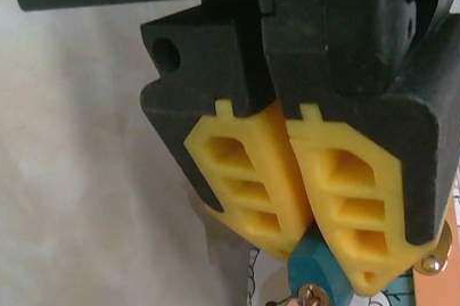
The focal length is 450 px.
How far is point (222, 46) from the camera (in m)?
0.073
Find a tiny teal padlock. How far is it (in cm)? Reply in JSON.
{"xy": [315, 272], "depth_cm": 10.6}
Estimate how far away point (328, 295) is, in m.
0.109
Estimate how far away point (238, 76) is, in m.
0.075
